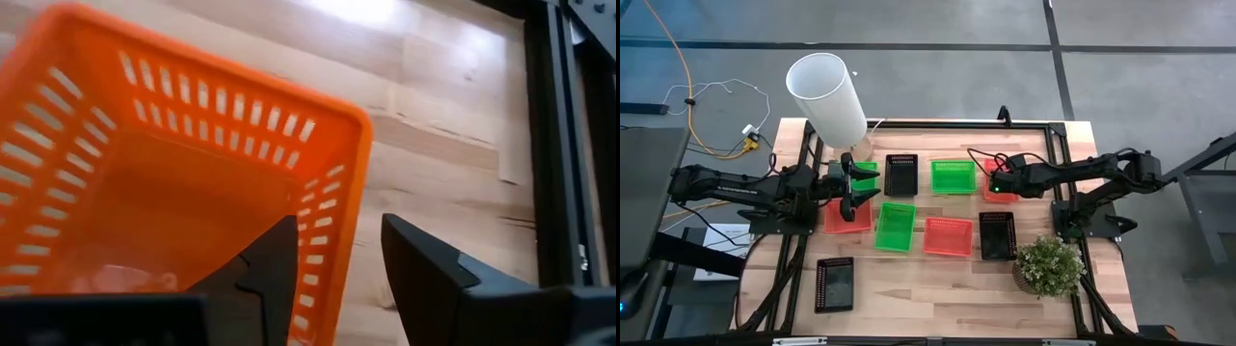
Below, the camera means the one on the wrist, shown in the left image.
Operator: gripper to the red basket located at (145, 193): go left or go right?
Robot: left
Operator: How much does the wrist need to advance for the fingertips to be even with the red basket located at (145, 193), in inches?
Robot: 1.2 inches
